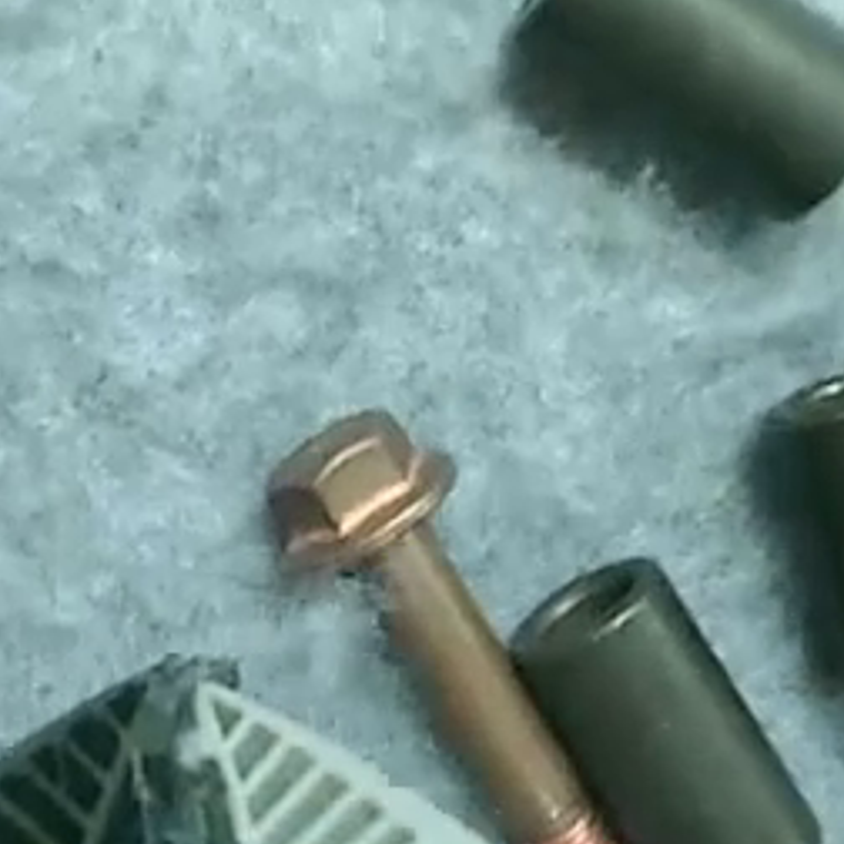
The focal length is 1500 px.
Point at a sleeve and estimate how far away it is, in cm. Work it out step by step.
Location: (671, 735)
Edge pixels: (588, 793), (741, 697)
Apparent size = sqrt((741 - 588)^2 + (793 - 697)^2) = 181 px
Real size ≈ 1.8 cm
Depth = focal length * real size / apparent size = 1500 * 1.8 / 181 = 14.9 cm
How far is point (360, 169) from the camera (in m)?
0.155
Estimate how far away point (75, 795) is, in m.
0.117
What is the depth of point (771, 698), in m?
0.165
